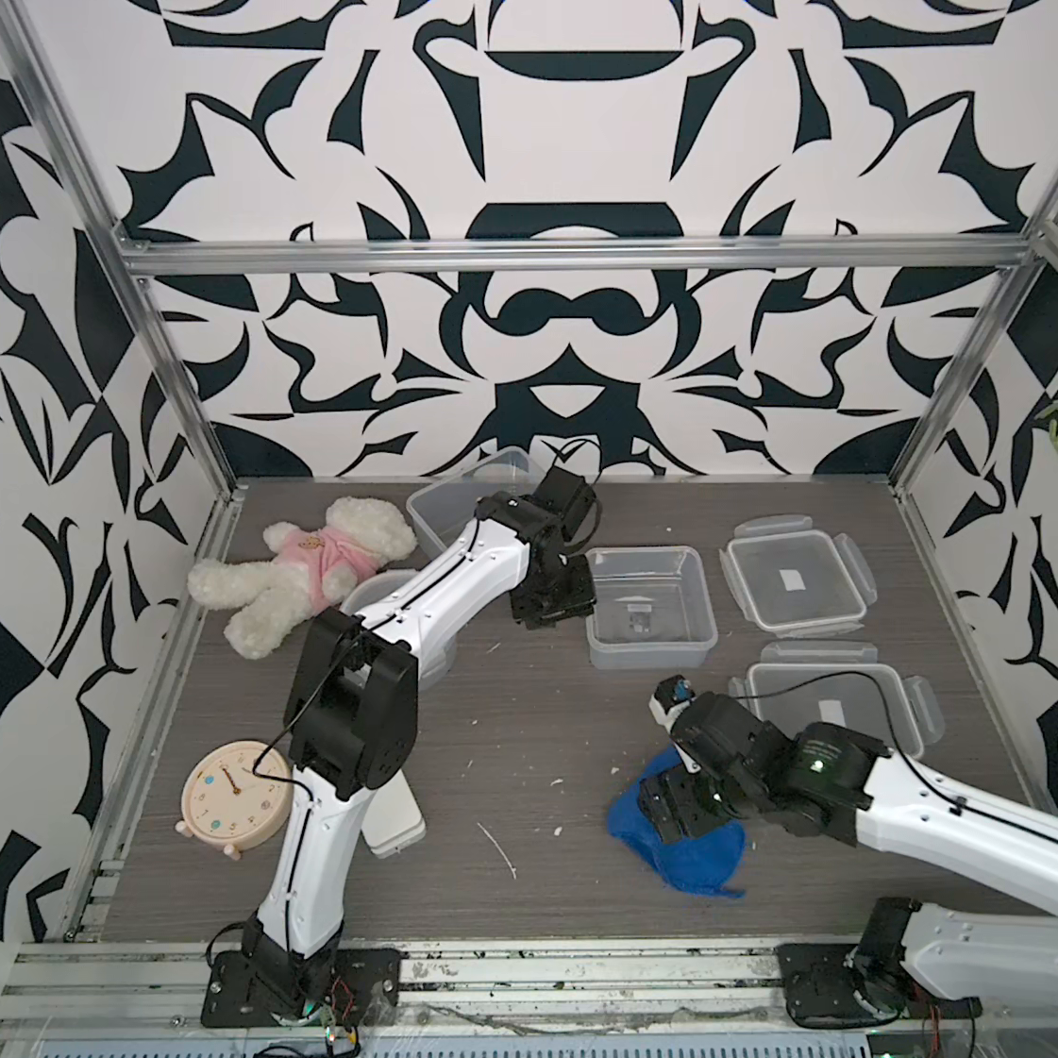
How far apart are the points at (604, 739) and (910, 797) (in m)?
0.46
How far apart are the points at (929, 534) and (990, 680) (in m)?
0.27
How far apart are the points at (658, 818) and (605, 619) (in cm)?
28.2
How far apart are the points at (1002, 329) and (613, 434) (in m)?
0.58
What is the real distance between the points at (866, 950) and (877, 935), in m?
0.02
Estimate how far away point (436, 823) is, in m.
0.86
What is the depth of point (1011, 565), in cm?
100.1
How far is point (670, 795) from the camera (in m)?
0.70
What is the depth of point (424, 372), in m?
1.11
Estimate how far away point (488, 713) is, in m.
0.96
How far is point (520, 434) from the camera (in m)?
1.20
